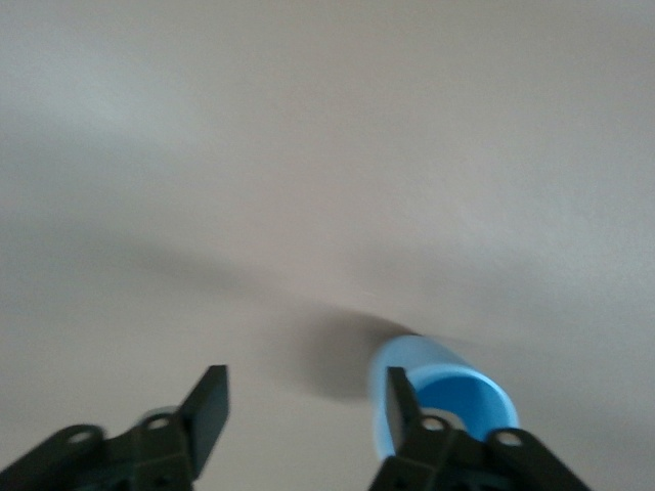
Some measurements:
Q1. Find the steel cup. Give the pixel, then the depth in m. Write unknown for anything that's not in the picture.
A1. unknown

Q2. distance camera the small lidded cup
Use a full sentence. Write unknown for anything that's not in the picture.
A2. unknown

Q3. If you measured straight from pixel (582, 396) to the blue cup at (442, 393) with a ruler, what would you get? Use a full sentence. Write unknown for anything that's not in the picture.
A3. distance from pixel (582, 396) to the blue cup at (442, 393) is roughly 0.147 m

